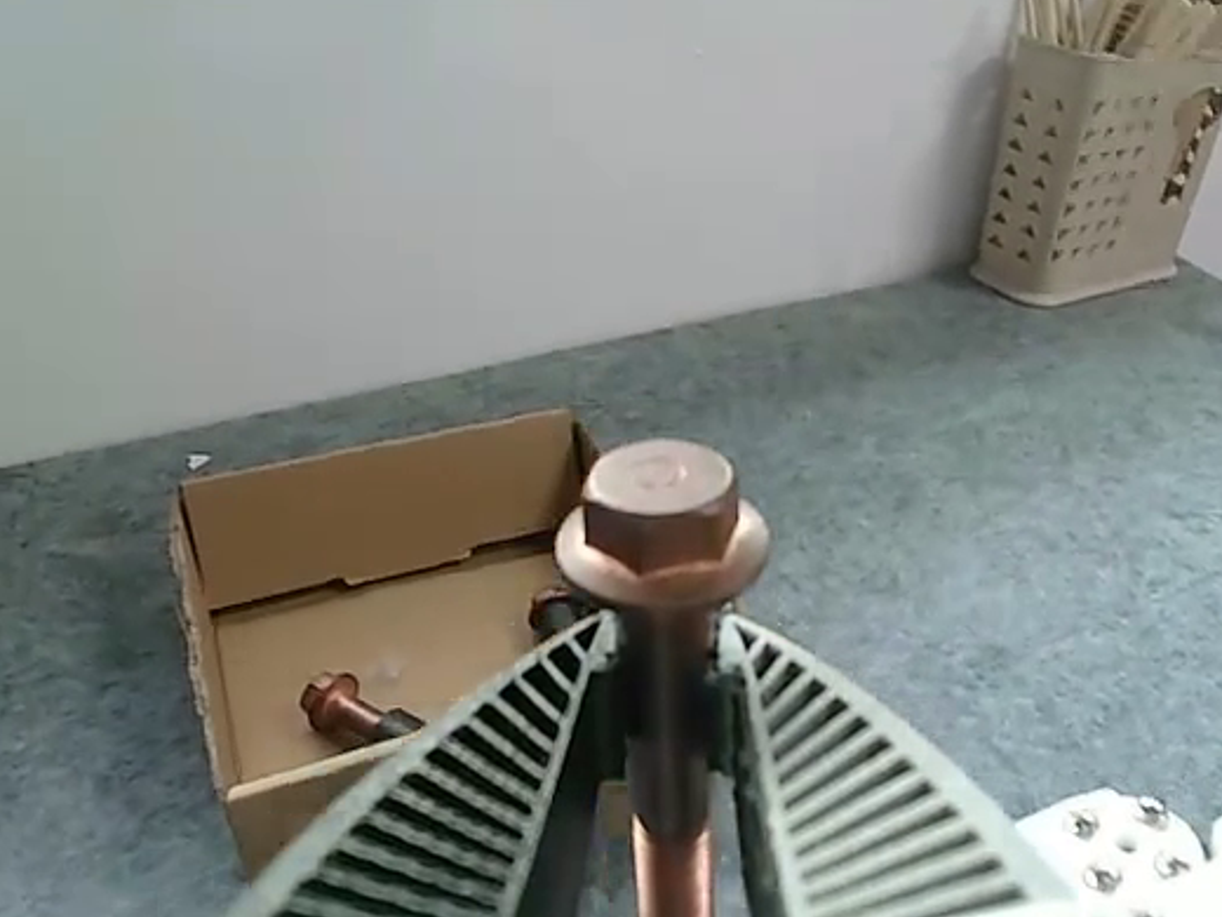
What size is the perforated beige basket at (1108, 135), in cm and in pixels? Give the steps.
True size: about 15.4 cm
Edges: (1081, 296), (1127, 58)
Apparent size = sqrt((1127 - 1081)^2 + (296 - 58)^2) = 242 px
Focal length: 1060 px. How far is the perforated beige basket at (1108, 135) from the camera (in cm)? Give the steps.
Depth = focal length * true size / apparent size = 1060 * 15.4 / 242 = 67.5 cm
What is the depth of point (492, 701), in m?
0.108
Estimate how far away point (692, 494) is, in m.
0.103
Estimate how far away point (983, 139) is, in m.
0.686
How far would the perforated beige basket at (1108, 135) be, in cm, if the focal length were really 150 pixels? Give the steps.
Depth = focal length * true size / apparent size = 150 * 15.4 / 242 = 9.5 cm
